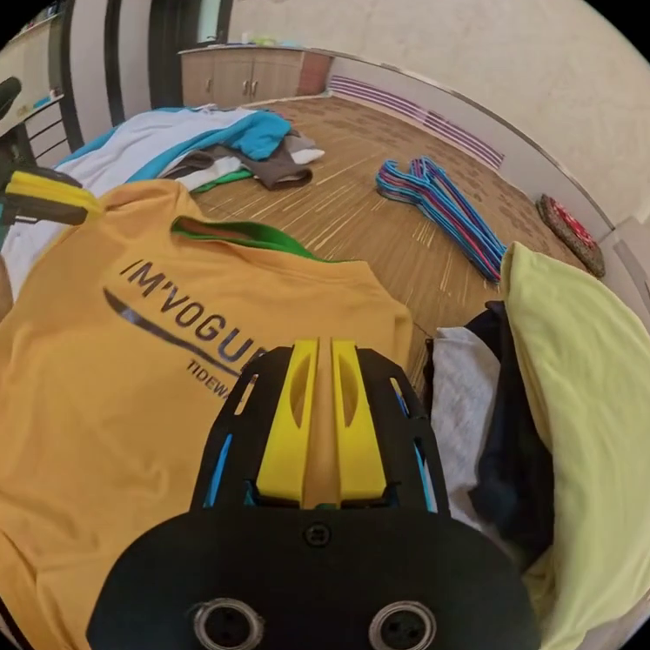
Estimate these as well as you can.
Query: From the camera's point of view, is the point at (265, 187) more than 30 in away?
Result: No.
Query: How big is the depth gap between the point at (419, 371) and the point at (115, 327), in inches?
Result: Approx. 3.6 in.
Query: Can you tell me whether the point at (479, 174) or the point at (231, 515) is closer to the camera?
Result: The point at (231, 515).
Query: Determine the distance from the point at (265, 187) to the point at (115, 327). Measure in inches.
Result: Approx. 15.1 in.
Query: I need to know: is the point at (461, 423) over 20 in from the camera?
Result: No.
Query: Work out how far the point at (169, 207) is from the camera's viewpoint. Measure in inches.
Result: Approx. 11.8 in.
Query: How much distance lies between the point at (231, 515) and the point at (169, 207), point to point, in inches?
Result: Approx. 15.7 in.
